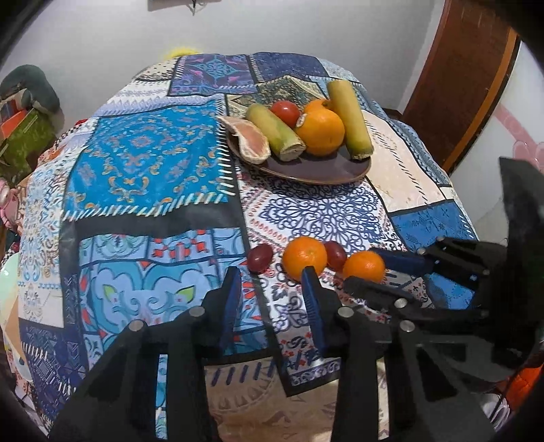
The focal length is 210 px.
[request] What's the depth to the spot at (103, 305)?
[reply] The camera is 5.0in from the spot at (103, 305).
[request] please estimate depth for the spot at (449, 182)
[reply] About 12.2in.
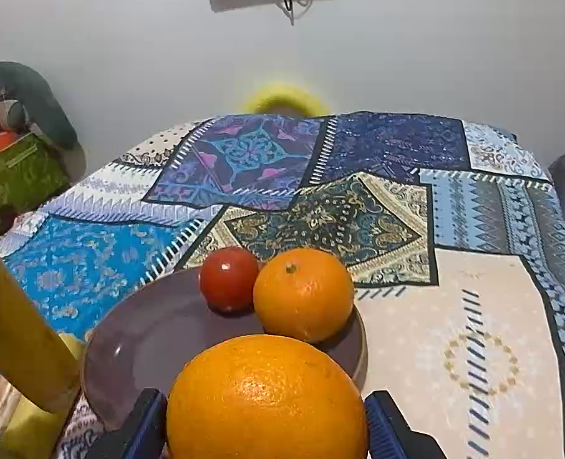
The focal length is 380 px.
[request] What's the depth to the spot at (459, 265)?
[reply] The camera is 12.3in from the spot at (459, 265).
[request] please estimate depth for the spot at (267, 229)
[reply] About 16.2in.
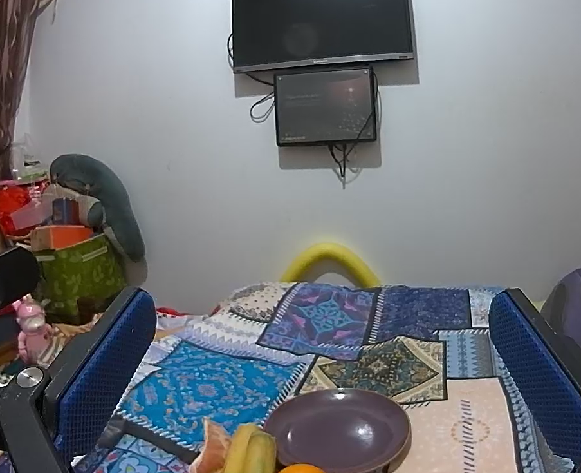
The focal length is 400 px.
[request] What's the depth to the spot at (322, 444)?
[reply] The camera is 18.7in from the spot at (322, 444).
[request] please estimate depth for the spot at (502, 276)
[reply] About 59.2in.
